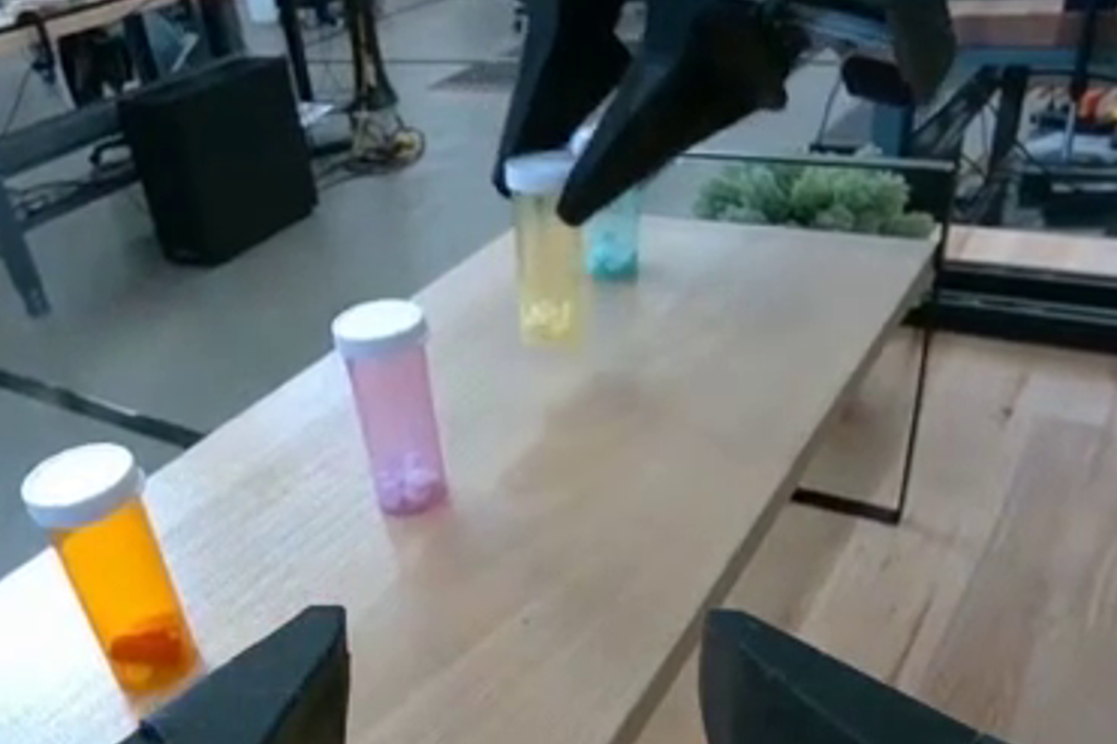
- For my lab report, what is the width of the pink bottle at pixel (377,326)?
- 0.9 inches
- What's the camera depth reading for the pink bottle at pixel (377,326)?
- 10.7 inches
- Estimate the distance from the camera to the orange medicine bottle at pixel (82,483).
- 8.8 inches
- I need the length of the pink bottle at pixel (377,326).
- 2.6 inches
